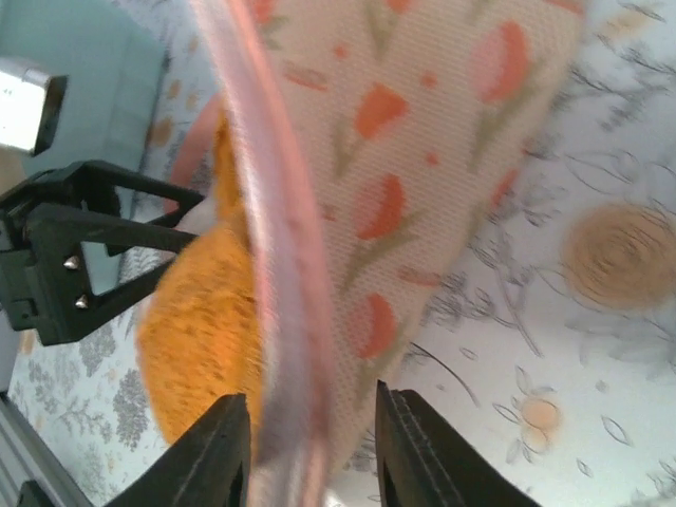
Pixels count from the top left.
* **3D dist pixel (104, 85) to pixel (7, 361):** 44.4 cm
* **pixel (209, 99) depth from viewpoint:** 35.7 cm
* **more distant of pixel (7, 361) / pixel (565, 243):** pixel (7, 361)
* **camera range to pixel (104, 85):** 36.7 cm
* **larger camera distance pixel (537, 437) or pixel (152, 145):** pixel (152, 145)
